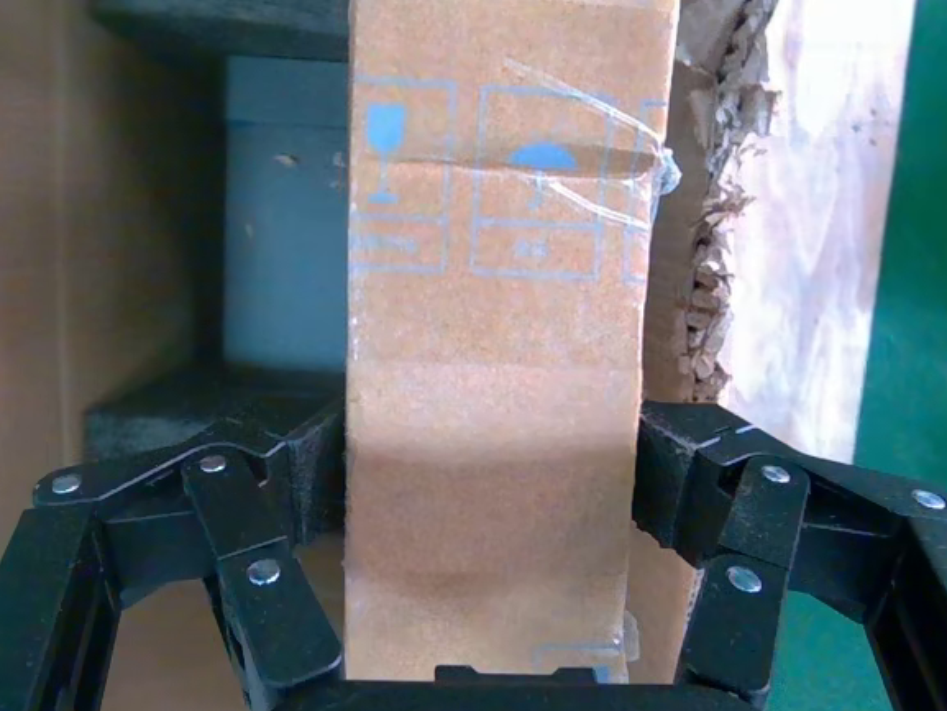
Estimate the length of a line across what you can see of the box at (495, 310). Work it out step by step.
Real span ~ 5.0 cm
Edges: (349, 309), (644, 312)
Span in pixels = sqrt((644 - 349)**2 + (312 - 309)**2) = 295 px
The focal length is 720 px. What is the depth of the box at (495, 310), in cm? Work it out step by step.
Distance from the camera = focal length * real span / span in pixels = 720 * 5.0 / 295 = 12.2 cm
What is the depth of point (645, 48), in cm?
11.6
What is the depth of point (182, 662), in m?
0.333
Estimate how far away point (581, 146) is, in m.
0.118
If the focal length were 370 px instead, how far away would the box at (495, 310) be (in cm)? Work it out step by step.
Distance from the camera = focal length * real span / span in pixels = 370 * 5.0 / 295 = 6.3 cm
